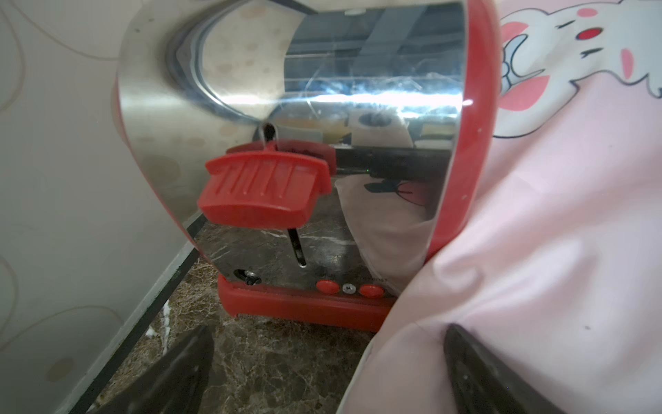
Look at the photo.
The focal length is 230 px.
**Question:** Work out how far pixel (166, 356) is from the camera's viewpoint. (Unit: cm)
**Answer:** around 7.5cm

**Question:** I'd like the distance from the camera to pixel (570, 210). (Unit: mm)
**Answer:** around 87mm

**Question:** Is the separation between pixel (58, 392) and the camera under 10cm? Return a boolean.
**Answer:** false

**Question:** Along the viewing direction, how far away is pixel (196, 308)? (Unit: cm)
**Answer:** around 21.6cm

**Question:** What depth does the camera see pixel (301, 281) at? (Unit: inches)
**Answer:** around 5.5in

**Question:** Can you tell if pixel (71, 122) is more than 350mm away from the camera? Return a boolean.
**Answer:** false

